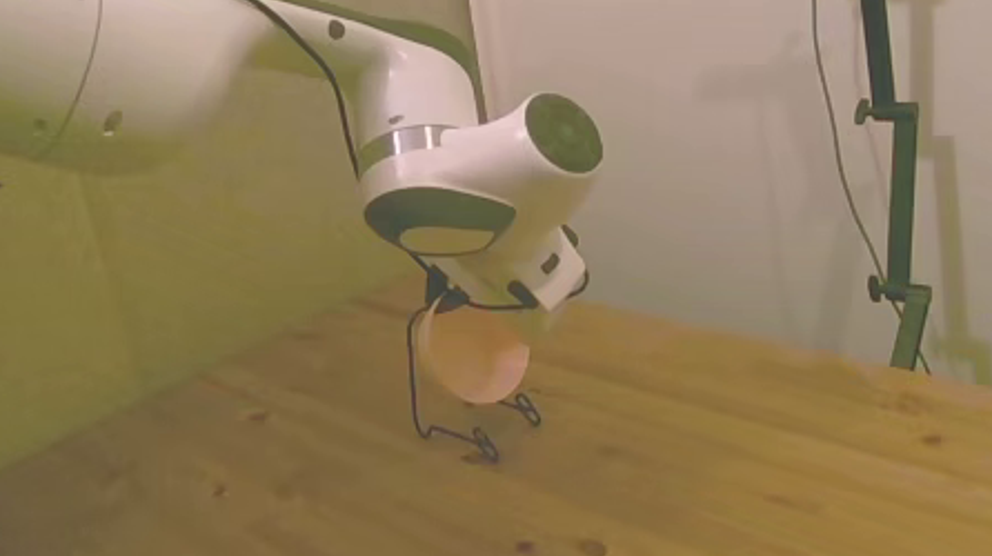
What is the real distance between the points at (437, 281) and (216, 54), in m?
0.40
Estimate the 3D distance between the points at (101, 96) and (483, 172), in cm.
25.3
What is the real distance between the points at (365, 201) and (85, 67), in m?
0.22
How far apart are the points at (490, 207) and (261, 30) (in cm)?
19.6
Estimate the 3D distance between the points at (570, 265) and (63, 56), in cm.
43.9
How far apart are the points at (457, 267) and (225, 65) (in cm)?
34.5
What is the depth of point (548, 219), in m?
0.67
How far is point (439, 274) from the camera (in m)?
0.84
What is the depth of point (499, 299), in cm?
79.0
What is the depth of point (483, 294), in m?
0.80
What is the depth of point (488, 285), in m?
0.79
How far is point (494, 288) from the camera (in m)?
0.79
